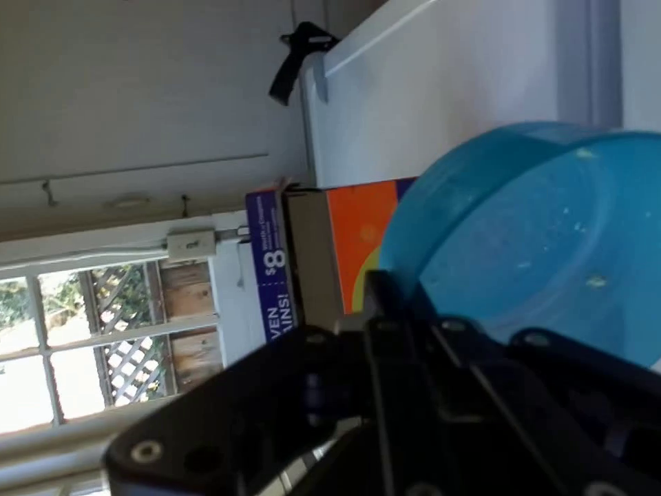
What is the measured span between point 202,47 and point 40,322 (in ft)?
2.53

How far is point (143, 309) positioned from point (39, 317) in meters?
1.14

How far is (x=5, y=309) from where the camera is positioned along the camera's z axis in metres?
1.23

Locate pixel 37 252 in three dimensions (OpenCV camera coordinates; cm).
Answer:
(-67.8, 1.0, 112.8)

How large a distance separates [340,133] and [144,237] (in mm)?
540

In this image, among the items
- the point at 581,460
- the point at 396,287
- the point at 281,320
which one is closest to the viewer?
the point at 581,460

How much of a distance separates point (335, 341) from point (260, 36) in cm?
120.6

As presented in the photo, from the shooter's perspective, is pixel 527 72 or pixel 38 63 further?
pixel 38 63

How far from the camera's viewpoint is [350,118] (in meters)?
0.88

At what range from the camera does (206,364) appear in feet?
8.18

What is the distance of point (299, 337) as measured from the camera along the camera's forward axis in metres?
0.12

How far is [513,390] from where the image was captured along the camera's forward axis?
98 millimetres

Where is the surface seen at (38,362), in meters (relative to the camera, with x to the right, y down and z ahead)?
(-0.740, 0.291, 1.233)

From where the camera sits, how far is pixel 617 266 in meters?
0.20

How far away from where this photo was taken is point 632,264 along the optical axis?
201mm

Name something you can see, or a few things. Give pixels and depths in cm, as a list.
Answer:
- light-blue bowl [547, 235]: 20.4 cm

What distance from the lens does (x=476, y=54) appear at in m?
0.51

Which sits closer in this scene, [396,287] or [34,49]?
[396,287]
